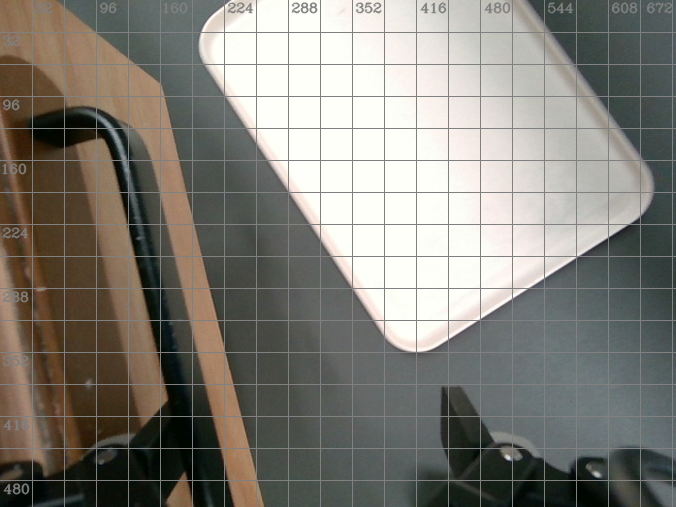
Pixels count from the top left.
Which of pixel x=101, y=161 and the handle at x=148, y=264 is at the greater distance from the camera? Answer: pixel x=101, y=161
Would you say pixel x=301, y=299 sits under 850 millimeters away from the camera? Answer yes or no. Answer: yes
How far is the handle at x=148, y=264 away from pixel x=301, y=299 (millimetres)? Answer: approximately 276 millimeters
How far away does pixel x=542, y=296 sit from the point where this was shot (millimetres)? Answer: approximately 369 millimeters
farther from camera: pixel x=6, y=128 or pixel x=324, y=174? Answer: pixel x=324, y=174
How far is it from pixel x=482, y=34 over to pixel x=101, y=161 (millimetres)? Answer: approximately 344 millimeters
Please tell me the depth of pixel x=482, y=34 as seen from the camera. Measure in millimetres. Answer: approximately 371 millimeters
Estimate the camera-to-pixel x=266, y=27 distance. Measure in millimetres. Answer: approximately 396 millimeters
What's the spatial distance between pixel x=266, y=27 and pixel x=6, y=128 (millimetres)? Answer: approximately 325 millimeters
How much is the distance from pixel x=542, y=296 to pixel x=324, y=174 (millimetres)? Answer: approximately 231 millimeters
